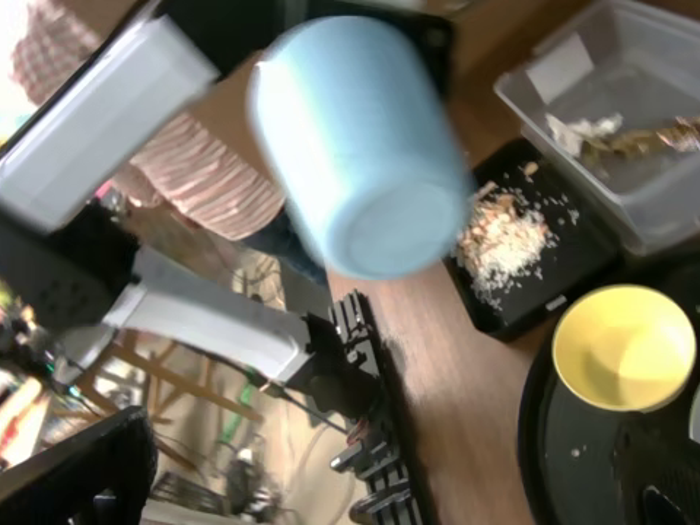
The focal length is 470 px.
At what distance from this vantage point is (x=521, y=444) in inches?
18.06

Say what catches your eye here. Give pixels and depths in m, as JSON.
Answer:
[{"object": "crinkled gold-brown foil-like wrapper", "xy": [658, 137], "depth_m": 0.517}]

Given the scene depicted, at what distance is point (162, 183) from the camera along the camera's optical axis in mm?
1180

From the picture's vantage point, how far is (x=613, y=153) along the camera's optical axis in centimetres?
56.1

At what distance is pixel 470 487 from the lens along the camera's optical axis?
0.490m

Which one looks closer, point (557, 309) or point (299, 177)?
point (299, 177)

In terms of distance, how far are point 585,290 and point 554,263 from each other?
0.069m

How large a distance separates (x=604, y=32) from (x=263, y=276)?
7.627 feet

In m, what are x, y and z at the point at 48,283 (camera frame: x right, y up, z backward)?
(-0.229, -0.016, -0.372)

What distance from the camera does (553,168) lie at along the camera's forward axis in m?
0.633

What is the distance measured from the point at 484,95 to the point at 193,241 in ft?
7.498

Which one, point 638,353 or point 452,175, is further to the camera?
point 638,353

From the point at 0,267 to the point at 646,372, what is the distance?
0.546 meters

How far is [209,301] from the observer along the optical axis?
0.462 m

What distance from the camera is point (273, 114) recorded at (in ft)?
0.584

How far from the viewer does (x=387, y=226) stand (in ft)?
0.509

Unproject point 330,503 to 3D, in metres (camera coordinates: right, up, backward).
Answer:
(-0.067, -0.843, -1.654)
